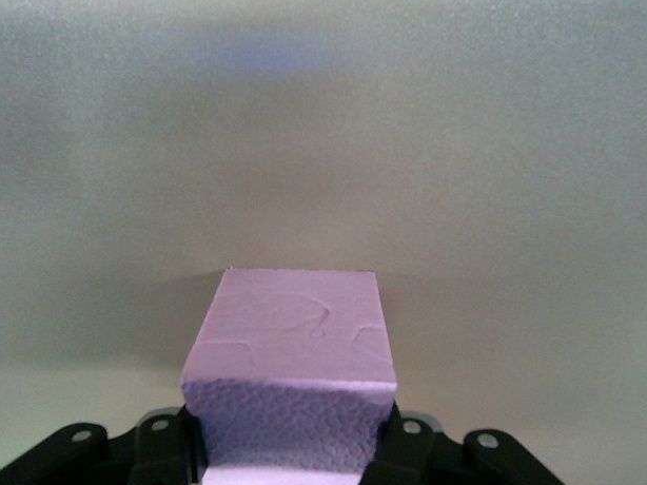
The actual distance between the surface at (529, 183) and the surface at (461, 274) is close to 1.7 in.
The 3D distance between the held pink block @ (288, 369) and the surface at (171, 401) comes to 4.8 in.
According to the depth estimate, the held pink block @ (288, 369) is 4.4 in from the camera.
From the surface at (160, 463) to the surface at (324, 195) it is 3.7 in.
